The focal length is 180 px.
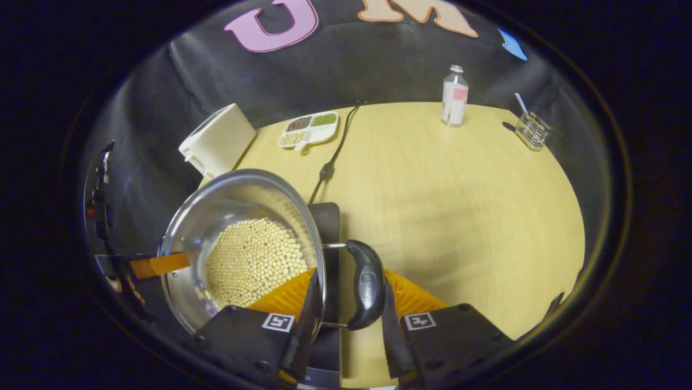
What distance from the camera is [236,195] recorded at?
0.202m

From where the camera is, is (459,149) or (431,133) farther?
(431,133)

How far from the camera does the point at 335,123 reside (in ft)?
1.368

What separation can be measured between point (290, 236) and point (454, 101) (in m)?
0.456

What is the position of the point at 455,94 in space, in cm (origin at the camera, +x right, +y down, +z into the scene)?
(25.0, -26.4, 28.5)

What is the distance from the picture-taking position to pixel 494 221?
21.3 cm

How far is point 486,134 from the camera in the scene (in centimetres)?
33.1

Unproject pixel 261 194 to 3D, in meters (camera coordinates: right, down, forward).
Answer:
(-0.100, -0.002, 0.192)

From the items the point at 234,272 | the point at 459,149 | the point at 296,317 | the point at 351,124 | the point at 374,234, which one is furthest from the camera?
the point at 351,124

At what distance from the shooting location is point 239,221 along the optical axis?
219 millimetres

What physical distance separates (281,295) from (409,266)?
7.10 inches

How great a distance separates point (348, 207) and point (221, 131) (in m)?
0.386

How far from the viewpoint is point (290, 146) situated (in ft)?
1.311

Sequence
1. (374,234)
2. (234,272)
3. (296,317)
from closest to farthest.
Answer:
(296,317)
(234,272)
(374,234)

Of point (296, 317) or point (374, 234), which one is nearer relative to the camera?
point (296, 317)

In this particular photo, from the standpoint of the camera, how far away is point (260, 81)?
1.328ft

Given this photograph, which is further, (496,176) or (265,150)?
(265,150)

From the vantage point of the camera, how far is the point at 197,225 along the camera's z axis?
0.193 metres

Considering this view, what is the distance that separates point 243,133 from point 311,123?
0.686ft

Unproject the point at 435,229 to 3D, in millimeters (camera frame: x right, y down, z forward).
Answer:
(134, 57, 237)

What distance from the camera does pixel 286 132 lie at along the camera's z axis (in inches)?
17.59

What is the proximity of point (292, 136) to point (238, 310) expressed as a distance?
44.5cm

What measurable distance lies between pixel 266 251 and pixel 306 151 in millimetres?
283
